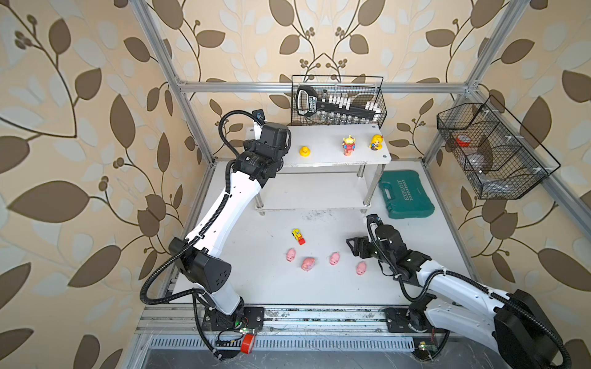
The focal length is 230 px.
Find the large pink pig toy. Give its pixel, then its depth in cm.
(307, 264), 82.4 cm
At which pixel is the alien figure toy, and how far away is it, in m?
(348, 146), 0.716 m
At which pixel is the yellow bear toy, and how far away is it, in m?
(375, 144), 0.761 m
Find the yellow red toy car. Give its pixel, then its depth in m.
(297, 233), 0.929 m
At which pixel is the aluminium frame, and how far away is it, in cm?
(269, 328), 73.4 cm
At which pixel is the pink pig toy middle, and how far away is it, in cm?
(334, 259), 86.2 cm
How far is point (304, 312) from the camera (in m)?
0.768
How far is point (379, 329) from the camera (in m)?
0.732
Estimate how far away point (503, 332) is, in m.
0.413
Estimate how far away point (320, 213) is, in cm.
101.5
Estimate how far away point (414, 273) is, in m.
0.584
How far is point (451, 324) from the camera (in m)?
0.565
